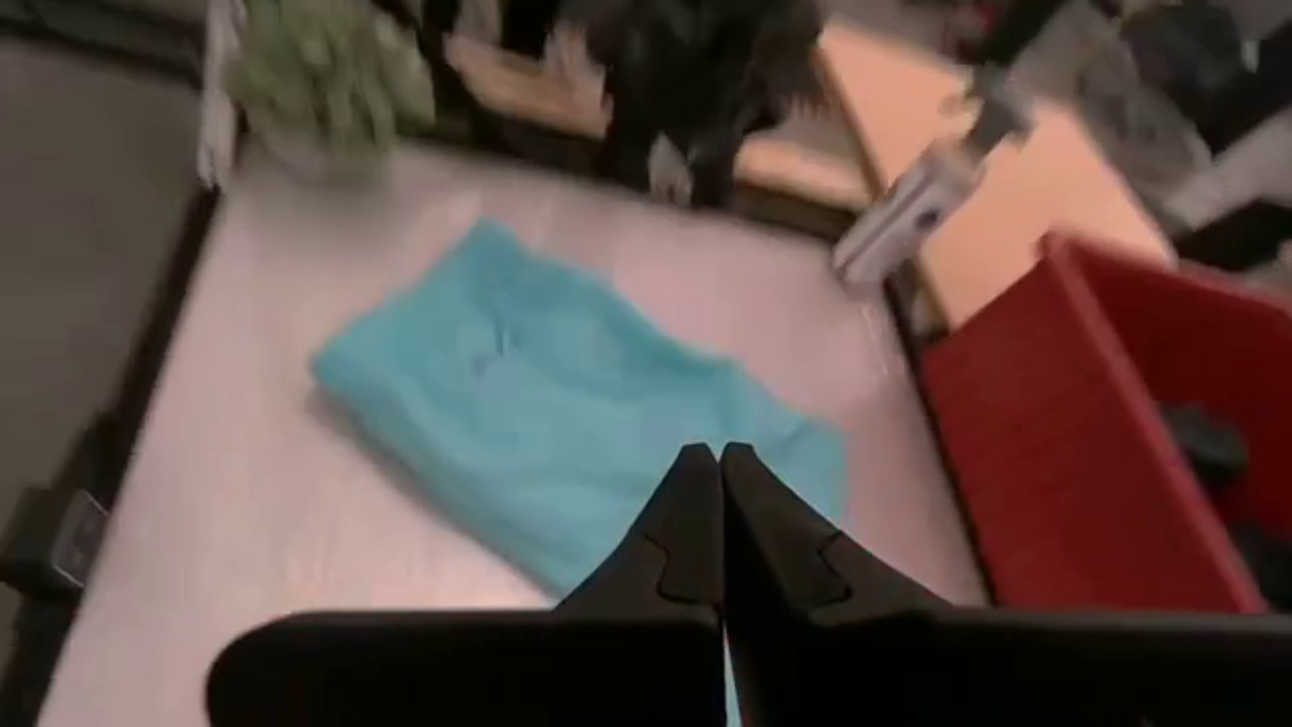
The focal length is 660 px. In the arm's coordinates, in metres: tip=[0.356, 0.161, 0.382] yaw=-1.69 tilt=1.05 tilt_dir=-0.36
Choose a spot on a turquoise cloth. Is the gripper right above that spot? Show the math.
Turquoise cloth: pixel (509, 376)
Going straight down, the gripper lands: below the image
Gap right in the image ≈ 0.013 m
Gap up in the image ≈ 0.263 m
Image right, in the arm's axes = (cos(yaw), sin(yaw)) = (cos(-1.69), sin(-1.69)) = (-0.119, -0.993)
Image up, in the arm's axes = (-sin(yaw), cos(yaw)) = (0.993, -0.119)
Move = gap right × image right + gap up × image up = 0.013 × (-0.119, -0.993) + 0.263 × (0.993, -0.119) = (0.260, -0.044) m
New position = tip + move = (0.356, 0.161) + (0.260, -0.044) = (0.616, 0.117) m
Length of the move = √(0.260² + (-0.044)²) = 0.264 m
Lined up (within 0.02 m)? 0.264 ≥ 0.02, so no
